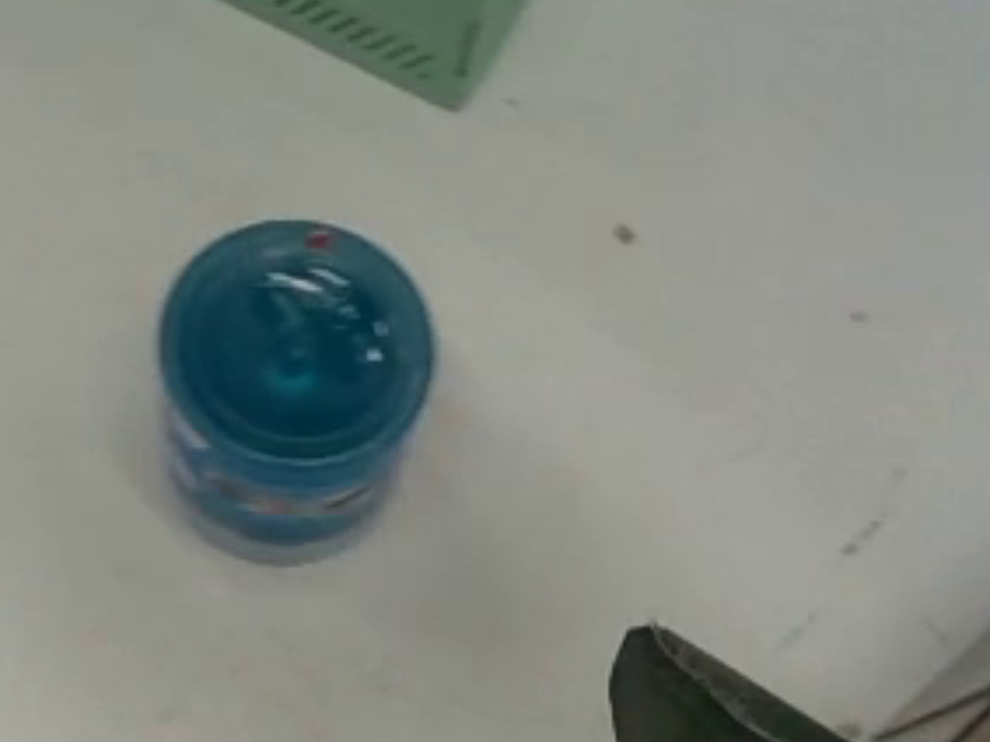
Before I do anything, I need to know how wide the blue jar is.
(a) 33 mm
(b) 60 mm
Answer: b
Tell me the distance from the viewpoint to the blue jar.
(a) 210 mm
(b) 311 mm
Answer: b
